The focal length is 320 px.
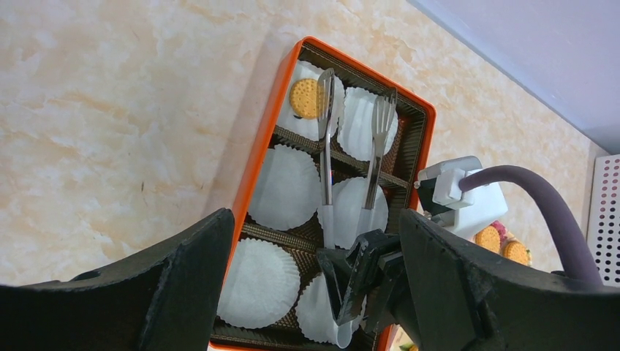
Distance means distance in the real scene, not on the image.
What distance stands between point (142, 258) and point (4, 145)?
0.936 feet

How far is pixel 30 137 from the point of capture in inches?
10.85

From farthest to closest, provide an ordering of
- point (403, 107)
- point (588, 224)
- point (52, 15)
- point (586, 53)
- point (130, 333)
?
point (588, 224)
point (586, 53)
point (403, 107)
point (52, 15)
point (130, 333)

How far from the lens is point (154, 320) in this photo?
0.257 ft

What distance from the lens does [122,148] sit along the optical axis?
0.999 feet

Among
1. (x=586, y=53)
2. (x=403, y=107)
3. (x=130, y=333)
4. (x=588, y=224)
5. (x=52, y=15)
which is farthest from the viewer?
(x=588, y=224)

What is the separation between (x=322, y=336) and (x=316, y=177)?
17.8 centimetres

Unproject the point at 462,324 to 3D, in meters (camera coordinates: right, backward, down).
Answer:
(0.040, -0.085, 0.040)

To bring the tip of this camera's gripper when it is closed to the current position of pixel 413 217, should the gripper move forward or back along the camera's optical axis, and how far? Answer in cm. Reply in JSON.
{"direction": "back", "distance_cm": 1.9}

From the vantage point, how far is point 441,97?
49.3 centimetres

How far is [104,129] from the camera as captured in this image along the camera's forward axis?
299 millimetres

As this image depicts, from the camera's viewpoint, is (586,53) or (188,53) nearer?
(188,53)

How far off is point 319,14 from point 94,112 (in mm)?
286

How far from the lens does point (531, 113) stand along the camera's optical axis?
591 mm

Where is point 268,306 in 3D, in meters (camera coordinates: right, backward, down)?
(-0.051, -0.343, 0.143)

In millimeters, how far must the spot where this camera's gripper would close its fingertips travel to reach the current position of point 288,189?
222

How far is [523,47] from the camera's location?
520 mm

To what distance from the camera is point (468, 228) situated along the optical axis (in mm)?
194

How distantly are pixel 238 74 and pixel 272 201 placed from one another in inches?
5.87

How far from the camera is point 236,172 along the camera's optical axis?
1.149ft

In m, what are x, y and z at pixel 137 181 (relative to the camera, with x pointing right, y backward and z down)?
(-0.174, -0.308, 0.006)

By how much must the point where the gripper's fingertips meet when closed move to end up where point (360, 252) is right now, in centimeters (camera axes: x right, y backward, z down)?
(3.3, -8.0, 3.7)

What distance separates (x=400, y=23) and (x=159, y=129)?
369 millimetres

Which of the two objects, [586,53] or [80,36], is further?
[586,53]

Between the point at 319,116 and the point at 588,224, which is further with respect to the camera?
the point at 588,224

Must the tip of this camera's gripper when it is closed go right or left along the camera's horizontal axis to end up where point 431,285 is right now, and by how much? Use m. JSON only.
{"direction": "right", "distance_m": 0.040}

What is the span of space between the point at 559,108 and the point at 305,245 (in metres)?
0.619
